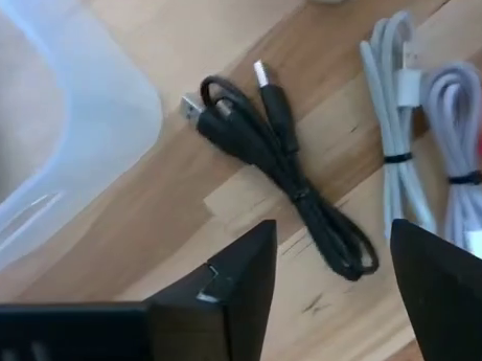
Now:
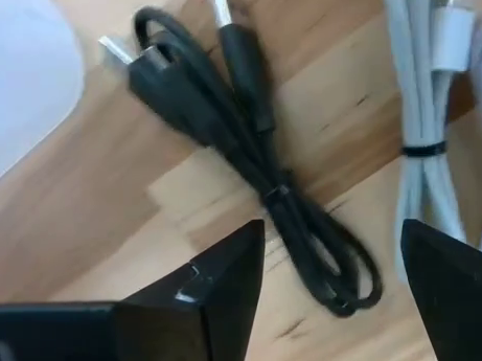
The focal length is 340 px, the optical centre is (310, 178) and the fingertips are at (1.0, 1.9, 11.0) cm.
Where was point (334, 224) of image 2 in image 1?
[342, 217]
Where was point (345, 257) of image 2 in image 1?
[352, 240]
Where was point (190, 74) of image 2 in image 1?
[245, 116]
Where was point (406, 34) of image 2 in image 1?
[378, 85]
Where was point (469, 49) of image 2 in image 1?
[420, 93]
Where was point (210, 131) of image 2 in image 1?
[255, 154]
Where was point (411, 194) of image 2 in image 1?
[392, 188]
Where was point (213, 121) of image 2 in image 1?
[259, 147]
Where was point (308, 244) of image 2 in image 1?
[326, 230]
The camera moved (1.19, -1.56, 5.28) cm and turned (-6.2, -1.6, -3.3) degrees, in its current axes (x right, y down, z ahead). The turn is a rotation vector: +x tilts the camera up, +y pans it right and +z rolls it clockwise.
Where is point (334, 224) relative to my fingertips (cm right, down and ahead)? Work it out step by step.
In image 1: (342, 217)
Lens distortion: small
Corrected for the turn = (342, 217) rotated by (6.2, 1.6, 3.3) degrees = (350, 182)
Disparity in y = 182 - 224 = -42 px
Pixels from centre = 182 - 178 = 4 px
Depth = (focal length * move down - pixels from centre * move ahead) / disparity = (340 * (-1.56) - 4 * 5.28) / (-42) = (-530.4 - 21.12) / (-42) = -551.52 / (-42) = 13.1 cm
Right of the camera = (x - centre x) * depth / focal length = (334 - 310) * 13.1 / 340 = 0.9 cm
Down from the camera = (y - centre y) * depth / focal length = (224 - 178) * 13.1 / 340 = 1.8 cm
From the fingertips = (right, down, depth) - fingertips = (0.9, 1.8, 13.1) - (1.0, 1.9, 11.0) = (-0.1, -0.1, 2.1) cm
Between the fingers? no
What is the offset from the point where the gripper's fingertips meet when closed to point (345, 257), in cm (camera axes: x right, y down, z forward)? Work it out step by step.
In image 1: (352, 240)
Lens distortion: small
Corrected for the turn = (352, 240) rotated by (6.2, 1.6, 3.3) degrees = (358, 205)
Disparity in y = 205 - 257 = -52 px
Pixels from centre = 205 - 178 = 27 px
Depth = (focal length * move down - pixels from centre * move ahead) / disparity = (340 * (-1.56) - 27 * 5.28) / (-52) = (-530.4 - 142.56) / (-52) = -672.96 / (-52) = 12.9 cm
Right of the camera = (x - centre x) * depth / focal length = (345 - 310) * 12.9 / 340 = 1.3 cm
Down from the camera = (y - centre y) * depth / focal length = (257 - 178) * 12.9 / 340 = 3.0 cm
From the fingertips = (right, down, depth) - fingertips = (1.3, 3.0, 12.9) - (1.0, 1.9, 11.0) = (0.3, 1.1, 1.9) cm
Between the fingers? maybe
